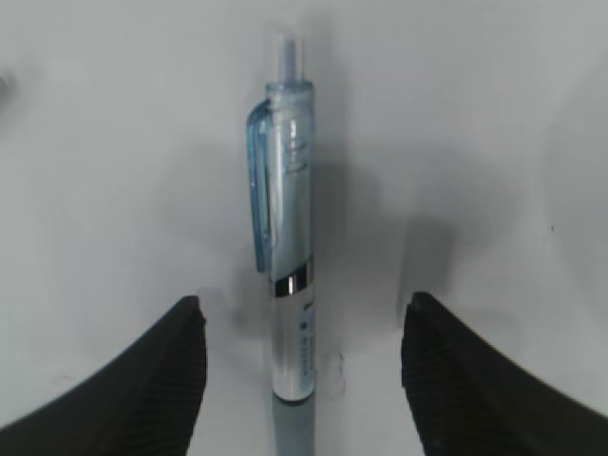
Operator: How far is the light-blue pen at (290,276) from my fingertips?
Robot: 1.1 centimetres
